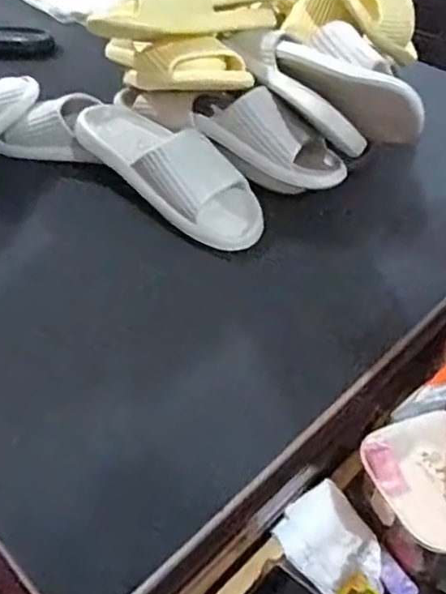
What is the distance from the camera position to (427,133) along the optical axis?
2.888 feet

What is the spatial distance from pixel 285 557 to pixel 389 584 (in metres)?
0.083

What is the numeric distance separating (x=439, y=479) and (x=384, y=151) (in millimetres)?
411

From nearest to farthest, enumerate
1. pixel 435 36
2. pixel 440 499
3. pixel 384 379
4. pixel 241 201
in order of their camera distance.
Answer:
pixel 440 499 → pixel 384 379 → pixel 241 201 → pixel 435 36

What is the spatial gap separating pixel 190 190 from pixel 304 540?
1.127 ft

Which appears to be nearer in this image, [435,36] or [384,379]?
[384,379]

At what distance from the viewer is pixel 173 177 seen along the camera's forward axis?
0.643 meters

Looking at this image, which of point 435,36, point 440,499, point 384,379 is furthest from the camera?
point 435,36

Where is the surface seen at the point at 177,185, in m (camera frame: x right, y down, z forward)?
(-0.047, -0.118, 0.643)

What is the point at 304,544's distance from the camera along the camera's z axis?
540 mm

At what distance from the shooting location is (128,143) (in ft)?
2.331

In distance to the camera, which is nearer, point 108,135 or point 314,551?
point 314,551

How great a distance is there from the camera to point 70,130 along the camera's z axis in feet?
2.410

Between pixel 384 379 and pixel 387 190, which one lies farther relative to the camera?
pixel 387 190

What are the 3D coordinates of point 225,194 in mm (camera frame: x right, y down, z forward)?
(2, -114, 679)

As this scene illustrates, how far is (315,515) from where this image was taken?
0.554 m

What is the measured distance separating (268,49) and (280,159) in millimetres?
133

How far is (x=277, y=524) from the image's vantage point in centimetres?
54.9

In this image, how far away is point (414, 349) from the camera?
1.972ft

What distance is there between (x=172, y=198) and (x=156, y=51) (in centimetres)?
19.5

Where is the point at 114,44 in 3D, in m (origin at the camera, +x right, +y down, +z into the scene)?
(-0.149, -0.349, 0.828)

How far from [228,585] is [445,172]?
1.862 ft

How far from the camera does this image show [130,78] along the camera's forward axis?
78.4 centimetres
